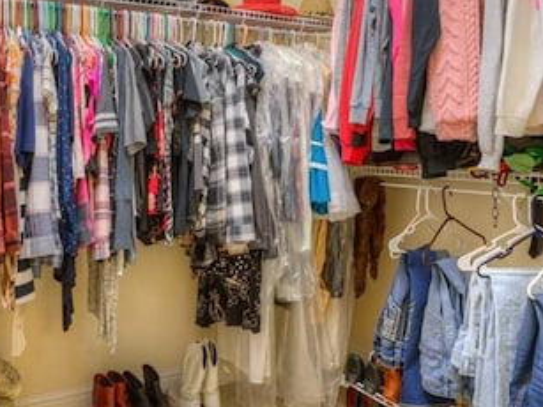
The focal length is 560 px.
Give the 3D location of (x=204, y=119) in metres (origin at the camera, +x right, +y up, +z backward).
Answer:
(-0.24, 0.30, -1.95)

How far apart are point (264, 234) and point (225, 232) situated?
16 cm

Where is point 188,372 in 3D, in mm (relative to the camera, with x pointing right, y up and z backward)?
(-360, -708, -2413)

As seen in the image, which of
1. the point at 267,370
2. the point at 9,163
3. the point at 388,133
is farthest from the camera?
the point at 267,370

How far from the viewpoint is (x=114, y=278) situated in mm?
1961

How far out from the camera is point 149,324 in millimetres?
2559

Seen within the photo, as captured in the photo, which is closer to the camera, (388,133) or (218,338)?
(388,133)

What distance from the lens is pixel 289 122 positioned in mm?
2177

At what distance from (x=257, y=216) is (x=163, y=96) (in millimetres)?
548

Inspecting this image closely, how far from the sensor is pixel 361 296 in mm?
2809

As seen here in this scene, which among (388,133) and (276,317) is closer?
(388,133)

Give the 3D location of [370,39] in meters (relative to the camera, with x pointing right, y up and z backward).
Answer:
(0.34, 0.57, -1.97)

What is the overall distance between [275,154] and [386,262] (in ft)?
2.90

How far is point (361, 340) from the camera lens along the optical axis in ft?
9.34

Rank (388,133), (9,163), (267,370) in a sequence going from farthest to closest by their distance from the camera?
(267,370)
(388,133)
(9,163)

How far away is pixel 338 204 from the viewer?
2.20 metres

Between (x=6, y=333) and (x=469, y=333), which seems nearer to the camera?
(x=469, y=333)

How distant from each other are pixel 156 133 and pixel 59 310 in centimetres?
96

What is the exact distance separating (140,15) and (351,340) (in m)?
1.85

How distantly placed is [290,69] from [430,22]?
0.59 meters

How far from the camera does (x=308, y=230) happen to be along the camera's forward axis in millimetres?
2233

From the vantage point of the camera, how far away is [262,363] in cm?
231

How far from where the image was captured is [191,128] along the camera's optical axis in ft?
6.36
